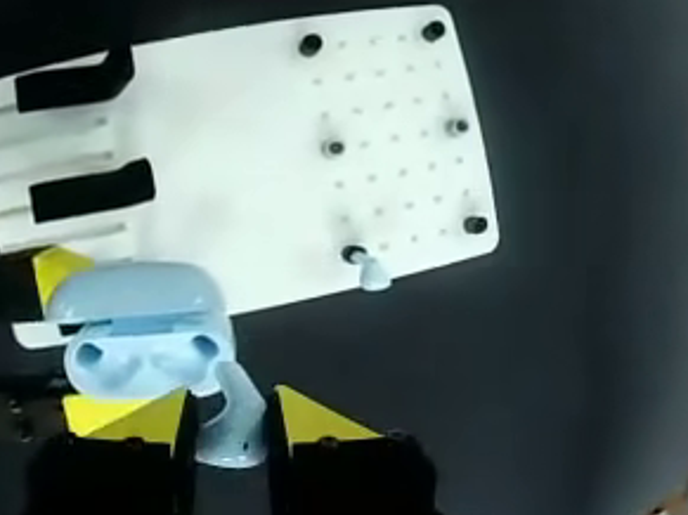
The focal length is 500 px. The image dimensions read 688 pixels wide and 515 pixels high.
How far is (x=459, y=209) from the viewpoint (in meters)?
0.305

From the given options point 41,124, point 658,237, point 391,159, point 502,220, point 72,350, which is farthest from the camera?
point 658,237

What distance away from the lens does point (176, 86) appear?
25.1cm

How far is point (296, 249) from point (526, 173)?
164 millimetres

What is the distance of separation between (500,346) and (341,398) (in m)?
0.113

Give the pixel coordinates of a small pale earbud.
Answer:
(230, 428)

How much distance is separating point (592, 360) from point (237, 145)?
0.305m

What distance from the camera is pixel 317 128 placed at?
0.275m

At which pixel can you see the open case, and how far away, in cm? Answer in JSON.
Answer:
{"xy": [138, 339], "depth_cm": 13.4}

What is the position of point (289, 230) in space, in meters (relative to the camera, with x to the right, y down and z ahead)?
(-0.030, -0.015, 0.276)

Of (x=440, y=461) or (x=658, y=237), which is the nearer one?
(x=440, y=461)

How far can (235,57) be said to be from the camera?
25.9 centimetres

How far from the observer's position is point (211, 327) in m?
0.138

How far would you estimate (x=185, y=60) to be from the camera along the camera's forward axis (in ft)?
0.824

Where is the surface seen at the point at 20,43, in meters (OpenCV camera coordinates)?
(-0.184, -0.124, 0.226)

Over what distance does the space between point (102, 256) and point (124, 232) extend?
1.8 cm

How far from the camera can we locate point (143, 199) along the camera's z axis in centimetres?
22.9

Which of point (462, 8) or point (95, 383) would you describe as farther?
point (462, 8)

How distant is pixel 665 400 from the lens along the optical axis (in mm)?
391
